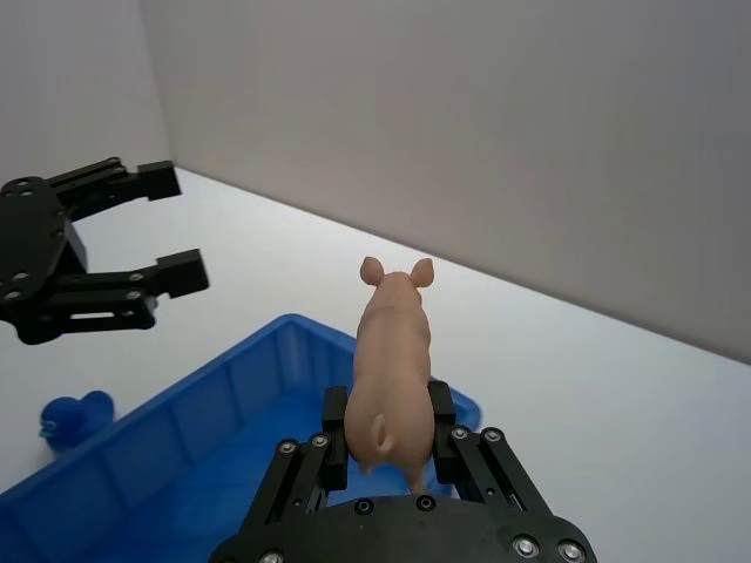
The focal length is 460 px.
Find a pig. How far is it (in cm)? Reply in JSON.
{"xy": [390, 425], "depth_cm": 14.7}
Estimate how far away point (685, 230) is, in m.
0.417
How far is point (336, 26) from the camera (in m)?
0.557
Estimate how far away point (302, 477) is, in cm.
13.1
